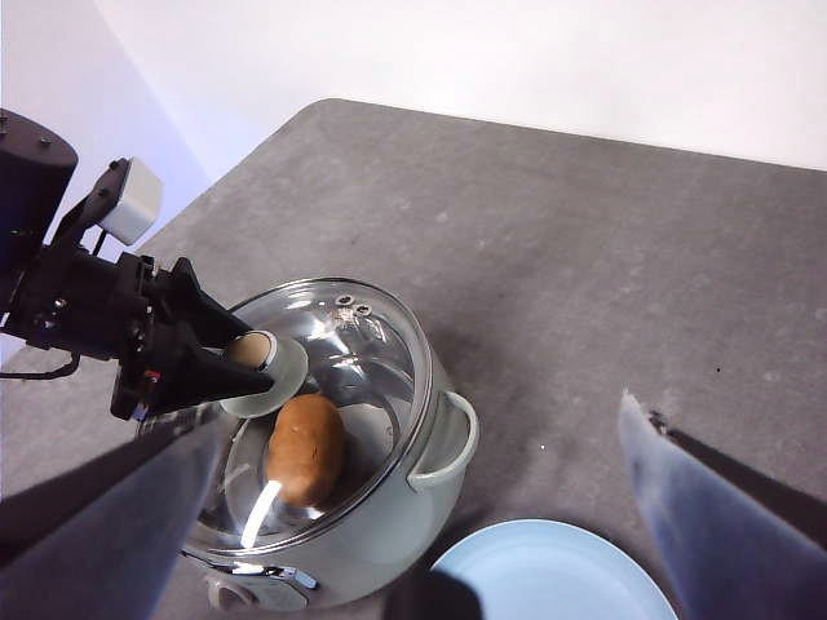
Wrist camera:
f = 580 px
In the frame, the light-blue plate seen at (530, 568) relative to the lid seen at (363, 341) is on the right.
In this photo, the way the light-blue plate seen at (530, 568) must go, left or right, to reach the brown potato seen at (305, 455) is left.
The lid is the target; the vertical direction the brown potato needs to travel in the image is up.
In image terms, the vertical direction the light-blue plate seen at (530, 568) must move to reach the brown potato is up.
